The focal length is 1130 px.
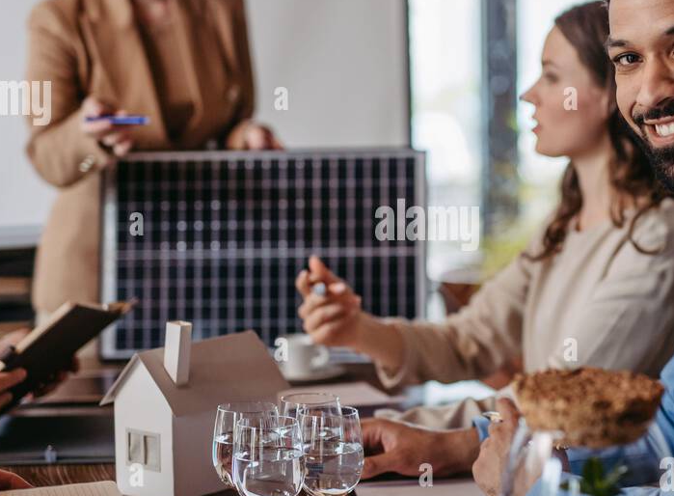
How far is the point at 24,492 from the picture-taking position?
1.39m

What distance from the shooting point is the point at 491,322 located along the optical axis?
7.86 ft

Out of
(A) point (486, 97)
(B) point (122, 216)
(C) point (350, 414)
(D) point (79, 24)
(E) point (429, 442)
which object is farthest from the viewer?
(A) point (486, 97)

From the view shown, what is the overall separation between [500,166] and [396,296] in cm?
178

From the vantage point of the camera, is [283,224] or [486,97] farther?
[486,97]

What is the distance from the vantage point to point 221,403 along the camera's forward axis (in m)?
1.48

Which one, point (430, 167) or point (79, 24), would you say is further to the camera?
point (430, 167)

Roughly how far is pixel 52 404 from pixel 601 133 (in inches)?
43.5

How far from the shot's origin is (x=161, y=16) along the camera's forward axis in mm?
3443

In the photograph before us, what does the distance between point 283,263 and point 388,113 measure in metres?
1.44

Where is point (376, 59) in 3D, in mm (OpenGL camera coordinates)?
(136, 640, -3868)

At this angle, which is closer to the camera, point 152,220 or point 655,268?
point 655,268

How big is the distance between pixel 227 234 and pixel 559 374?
163 cm

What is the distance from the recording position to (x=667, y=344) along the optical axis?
1.98m

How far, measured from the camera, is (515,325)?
240 cm

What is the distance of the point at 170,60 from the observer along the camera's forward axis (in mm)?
3387

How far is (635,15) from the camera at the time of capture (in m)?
1.34

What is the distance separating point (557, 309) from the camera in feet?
7.10

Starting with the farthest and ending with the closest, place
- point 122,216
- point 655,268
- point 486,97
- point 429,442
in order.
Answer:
1. point 486,97
2. point 122,216
3. point 655,268
4. point 429,442

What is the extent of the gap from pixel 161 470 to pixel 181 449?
41mm

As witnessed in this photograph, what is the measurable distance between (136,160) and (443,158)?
1.95 m

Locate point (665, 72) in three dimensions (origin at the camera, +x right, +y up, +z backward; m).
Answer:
(0.40, 0.21, -1.34)

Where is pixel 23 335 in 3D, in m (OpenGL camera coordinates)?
(-0.61, -0.17, -2.29)
